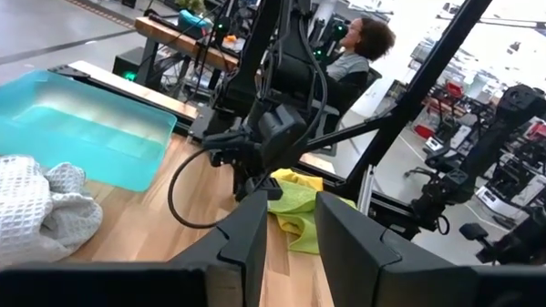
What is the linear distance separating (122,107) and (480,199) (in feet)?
17.877

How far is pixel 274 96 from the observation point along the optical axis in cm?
42.7

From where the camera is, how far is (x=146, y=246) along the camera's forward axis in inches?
15.56

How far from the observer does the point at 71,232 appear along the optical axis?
0.332m

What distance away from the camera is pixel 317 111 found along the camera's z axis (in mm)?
448

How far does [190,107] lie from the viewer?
33.35 inches

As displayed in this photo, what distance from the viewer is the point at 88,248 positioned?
0.355m

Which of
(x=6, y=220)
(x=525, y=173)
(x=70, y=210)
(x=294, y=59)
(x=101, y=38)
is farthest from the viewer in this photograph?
(x=525, y=173)

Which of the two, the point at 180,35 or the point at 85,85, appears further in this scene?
the point at 180,35

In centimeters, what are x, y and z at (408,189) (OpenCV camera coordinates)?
(156.4, 41.0, 340.9)

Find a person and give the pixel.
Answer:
(363, 43)

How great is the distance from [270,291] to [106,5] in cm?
581.7

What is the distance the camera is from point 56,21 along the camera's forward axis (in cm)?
356.8

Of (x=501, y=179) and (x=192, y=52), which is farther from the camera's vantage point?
(x=501, y=179)

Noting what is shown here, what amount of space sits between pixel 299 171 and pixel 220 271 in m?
0.726

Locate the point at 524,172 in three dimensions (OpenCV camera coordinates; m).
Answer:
(3.511, 0.268, 4.120)

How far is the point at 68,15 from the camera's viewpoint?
154.93 inches

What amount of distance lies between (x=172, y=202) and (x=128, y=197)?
0.068 meters
